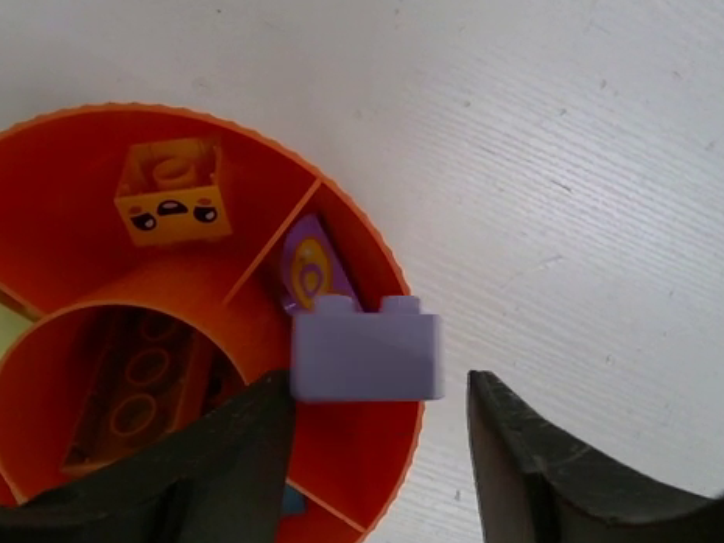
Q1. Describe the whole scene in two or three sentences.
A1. A round orange container divided into compartments sits on a scuffed, pale surface. Inside are a yellow-orange brick with a face printed on it, a purple piece with a yellow design, and a larger brick in the central round section. Two dark gripper fingers reach in from the bottom, with a light purple brick between them.

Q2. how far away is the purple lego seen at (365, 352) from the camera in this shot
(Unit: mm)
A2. 128 mm

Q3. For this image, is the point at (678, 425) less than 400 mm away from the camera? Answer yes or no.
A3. Yes

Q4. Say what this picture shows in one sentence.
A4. A light purple toy brick is between two dark gripper fingers, over the edge of a round orange container with compartments holding other toy bricks.

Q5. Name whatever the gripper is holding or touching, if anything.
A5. A light purple toy brick.

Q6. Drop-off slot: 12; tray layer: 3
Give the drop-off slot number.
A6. The drop-off slot is 12.

